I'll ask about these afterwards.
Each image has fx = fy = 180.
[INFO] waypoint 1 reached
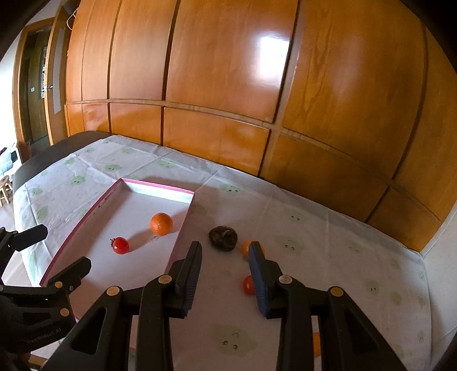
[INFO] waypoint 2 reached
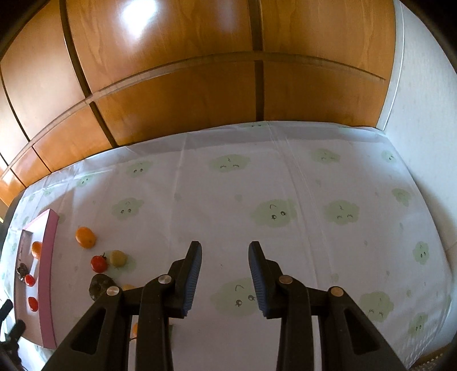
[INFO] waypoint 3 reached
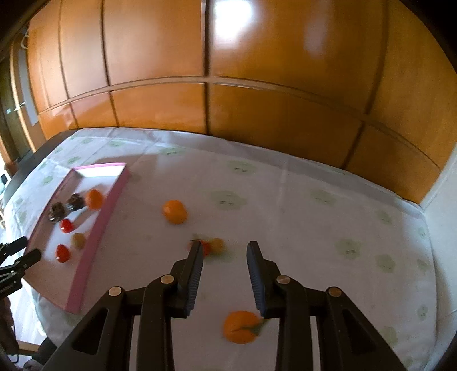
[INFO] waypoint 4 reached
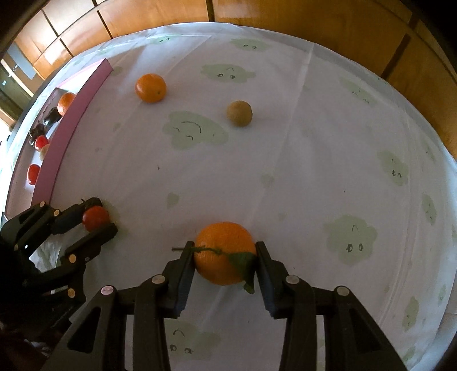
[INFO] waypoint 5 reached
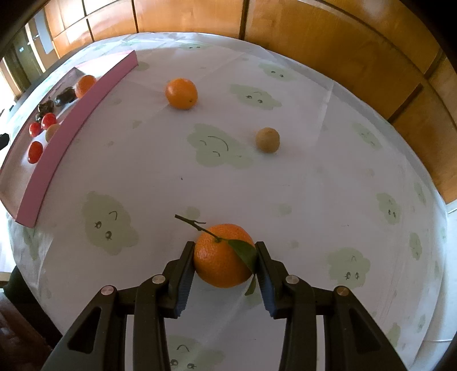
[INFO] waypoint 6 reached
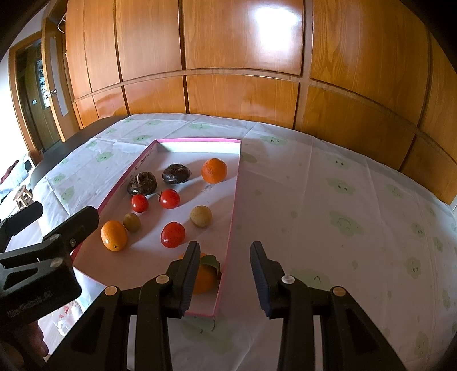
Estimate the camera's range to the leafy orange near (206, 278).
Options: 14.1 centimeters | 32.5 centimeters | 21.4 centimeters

14.1 centimeters

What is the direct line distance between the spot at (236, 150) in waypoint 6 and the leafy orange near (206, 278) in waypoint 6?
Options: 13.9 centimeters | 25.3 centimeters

25.3 centimeters

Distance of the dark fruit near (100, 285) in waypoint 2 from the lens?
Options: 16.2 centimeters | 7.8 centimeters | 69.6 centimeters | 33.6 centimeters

16.2 centimeters

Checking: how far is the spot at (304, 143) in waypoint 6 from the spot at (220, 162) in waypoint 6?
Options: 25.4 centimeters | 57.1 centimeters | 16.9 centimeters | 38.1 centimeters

25.4 centimeters

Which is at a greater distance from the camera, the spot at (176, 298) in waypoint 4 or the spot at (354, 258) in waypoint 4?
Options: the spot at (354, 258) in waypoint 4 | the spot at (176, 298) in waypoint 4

the spot at (354, 258) in waypoint 4

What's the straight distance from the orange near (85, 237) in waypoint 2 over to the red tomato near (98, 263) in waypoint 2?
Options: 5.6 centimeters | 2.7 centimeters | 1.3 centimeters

5.6 centimeters

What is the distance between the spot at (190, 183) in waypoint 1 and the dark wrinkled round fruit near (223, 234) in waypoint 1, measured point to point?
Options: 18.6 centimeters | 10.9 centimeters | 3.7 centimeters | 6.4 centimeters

18.6 centimeters

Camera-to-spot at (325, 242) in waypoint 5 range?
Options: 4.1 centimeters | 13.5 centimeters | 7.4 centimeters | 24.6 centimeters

13.5 centimeters

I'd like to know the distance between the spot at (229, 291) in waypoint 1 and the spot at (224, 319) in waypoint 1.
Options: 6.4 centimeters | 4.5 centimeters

4.5 centimeters

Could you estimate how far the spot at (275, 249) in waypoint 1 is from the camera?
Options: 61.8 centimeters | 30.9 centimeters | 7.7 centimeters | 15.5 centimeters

30.9 centimeters

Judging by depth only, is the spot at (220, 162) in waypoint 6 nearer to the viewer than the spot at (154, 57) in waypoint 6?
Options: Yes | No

Yes

